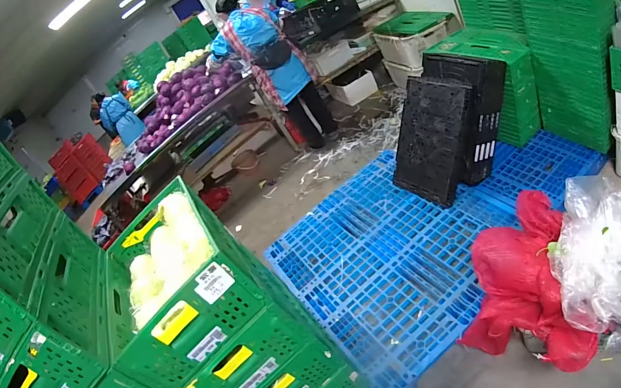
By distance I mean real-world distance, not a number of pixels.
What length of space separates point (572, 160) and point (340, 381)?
177.0 centimetres

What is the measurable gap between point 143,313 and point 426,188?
1567mm

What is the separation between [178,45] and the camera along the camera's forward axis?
8.511 m

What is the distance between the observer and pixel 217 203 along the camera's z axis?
334.5cm

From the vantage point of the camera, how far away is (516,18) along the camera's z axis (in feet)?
5.935

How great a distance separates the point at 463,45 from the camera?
6.499 feet

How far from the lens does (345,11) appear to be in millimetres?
2809

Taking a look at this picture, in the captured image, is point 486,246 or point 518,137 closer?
point 486,246

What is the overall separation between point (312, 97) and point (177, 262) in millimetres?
2550

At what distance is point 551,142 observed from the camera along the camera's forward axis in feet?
6.200

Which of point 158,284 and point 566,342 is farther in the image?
point 158,284

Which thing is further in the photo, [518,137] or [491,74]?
[518,137]

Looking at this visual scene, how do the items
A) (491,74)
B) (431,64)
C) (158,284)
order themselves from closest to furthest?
(158,284) < (491,74) < (431,64)

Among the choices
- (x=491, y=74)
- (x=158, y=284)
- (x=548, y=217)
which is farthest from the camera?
(x=491, y=74)

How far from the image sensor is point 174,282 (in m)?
1.009

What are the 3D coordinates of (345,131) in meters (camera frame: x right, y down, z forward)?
(0.298, -0.558, 3.227)

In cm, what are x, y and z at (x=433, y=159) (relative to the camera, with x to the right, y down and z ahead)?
(63.3, -19.4, 183.1)

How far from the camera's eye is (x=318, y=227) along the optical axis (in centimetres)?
214.2

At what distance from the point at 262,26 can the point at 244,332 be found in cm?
231.3

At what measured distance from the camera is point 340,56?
11.093 ft

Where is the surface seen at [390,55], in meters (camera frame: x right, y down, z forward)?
(0.677, -1.298, 3.135)

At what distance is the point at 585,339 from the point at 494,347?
0.501 m

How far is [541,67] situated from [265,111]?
2.161 meters
